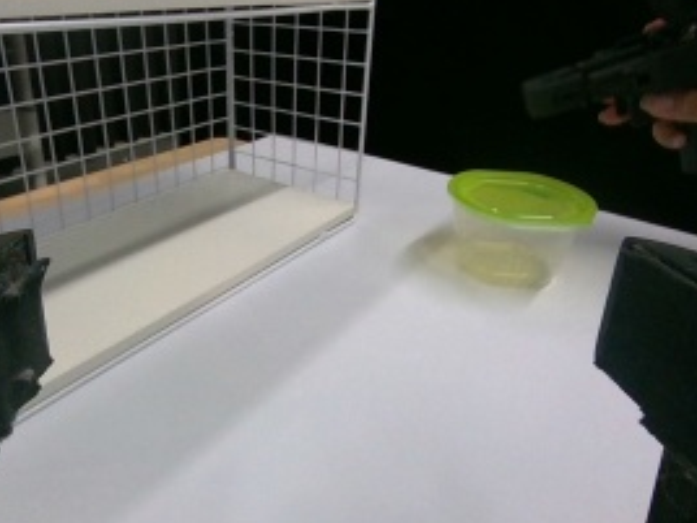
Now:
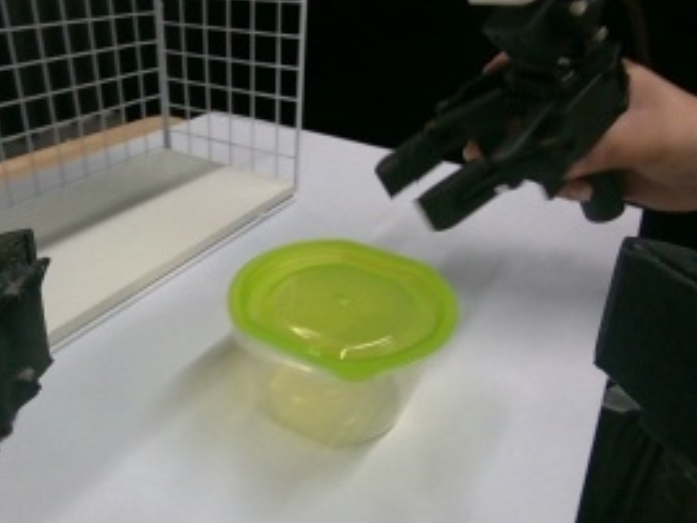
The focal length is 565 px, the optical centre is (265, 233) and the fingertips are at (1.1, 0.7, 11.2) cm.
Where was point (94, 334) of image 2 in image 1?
[152, 349]
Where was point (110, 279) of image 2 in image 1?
[168, 297]
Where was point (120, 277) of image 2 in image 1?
[179, 294]
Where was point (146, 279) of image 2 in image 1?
[206, 297]
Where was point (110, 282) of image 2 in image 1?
[168, 299]
